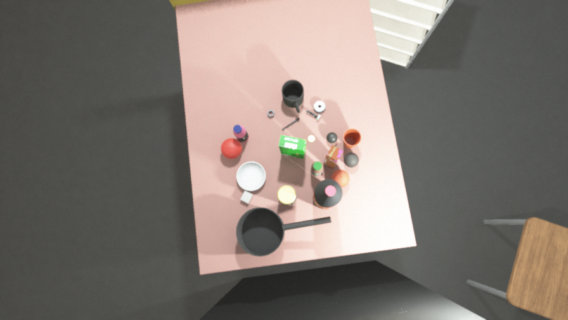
viewer distance to the cup at pixel [351, 138] - 1.40 meters
sensor-to-ball at pixel [331, 138] distance - 1.37 meters
depth at the bottle at pixel [240, 133] - 1.32 meters
distance pixel [429, 139] to pixel [271, 226] - 1.44 meters
